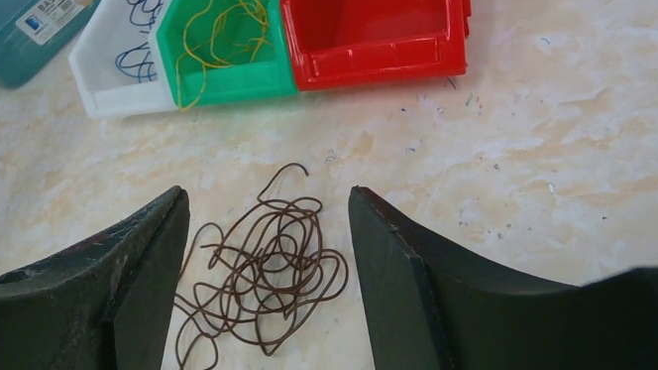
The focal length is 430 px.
### To set a sponge in the opposite half of the image from the part of the shallow white plastic bin located at (125, 91), should the robot put it in the right or left half?
Right.

### If the camera had to face away from the shallow white plastic bin located at (125, 91), which way would it rotate, left or right?
Right.

